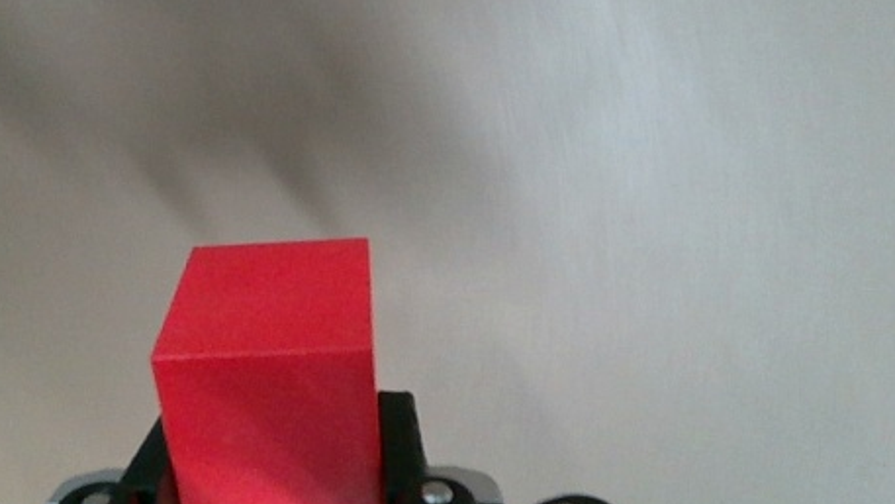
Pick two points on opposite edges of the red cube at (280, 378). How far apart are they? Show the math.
Physical size ≈ 3.4 cm
Edges: (158, 384), (373, 374)
Size in the image = √((373 - 158)² + (384 - 374)²) = 215 px
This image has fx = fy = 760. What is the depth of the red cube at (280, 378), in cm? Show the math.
Depth = focal length × physical size / size in the image = 760 × 3.4 / 215 = 12.0 cm
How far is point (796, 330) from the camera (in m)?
0.22
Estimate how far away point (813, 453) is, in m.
0.23
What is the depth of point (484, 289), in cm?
23.4
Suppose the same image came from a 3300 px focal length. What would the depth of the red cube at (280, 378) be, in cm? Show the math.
Depth = focal length × physical size / size in the image = 3300 × 3.4 / 215 = 52.2 cm
